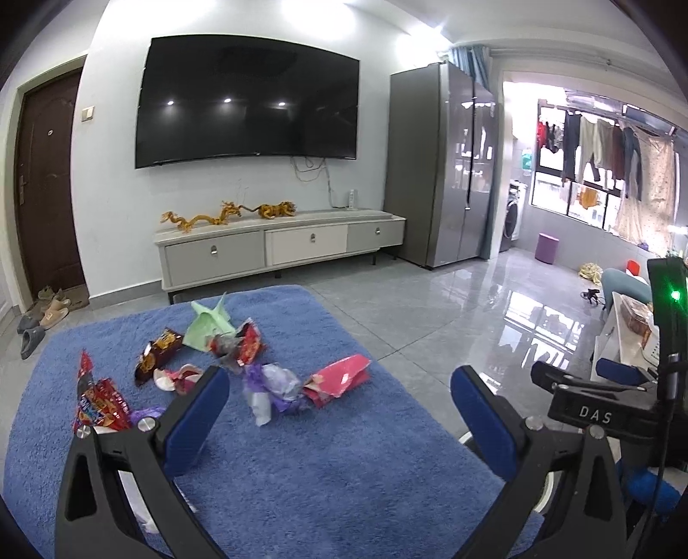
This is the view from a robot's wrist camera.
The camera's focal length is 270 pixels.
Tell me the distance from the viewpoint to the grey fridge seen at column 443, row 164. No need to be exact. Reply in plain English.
The distance from the camera to the grey fridge seen at column 443, row 164 is 67 inches.
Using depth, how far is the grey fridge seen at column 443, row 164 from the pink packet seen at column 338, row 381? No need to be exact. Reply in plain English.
The distance separating the grey fridge seen at column 443, row 164 and the pink packet seen at column 338, row 381 is roughly 76 inches.
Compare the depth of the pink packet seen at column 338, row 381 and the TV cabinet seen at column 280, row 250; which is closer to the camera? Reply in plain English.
For the pink packet seen at column 338, row 381 versus the TV cabinet seen at column 280, row 250, closer to the camera is the pink packet.
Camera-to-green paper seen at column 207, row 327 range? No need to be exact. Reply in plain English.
Along the camera's viewing axis, the green paper seen at column 207, row 327 is 13 inches out.
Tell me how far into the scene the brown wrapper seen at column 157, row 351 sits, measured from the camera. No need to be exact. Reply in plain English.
The camera sees the brown wrapper seen at column 157, row 351 at a depth of 11 inches.
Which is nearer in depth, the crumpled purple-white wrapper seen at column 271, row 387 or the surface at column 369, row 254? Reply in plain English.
Between the crumpled purple-white wrapper seen at column 271, row 387 and the surface at column 369, row 254, the one more in the foreground is the crumpled purple-white wrapper seen at column 271, row 387.
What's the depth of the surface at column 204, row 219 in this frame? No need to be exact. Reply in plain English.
The estimated depth of the surface at column 204, row 219 from the camera is 55 inches.
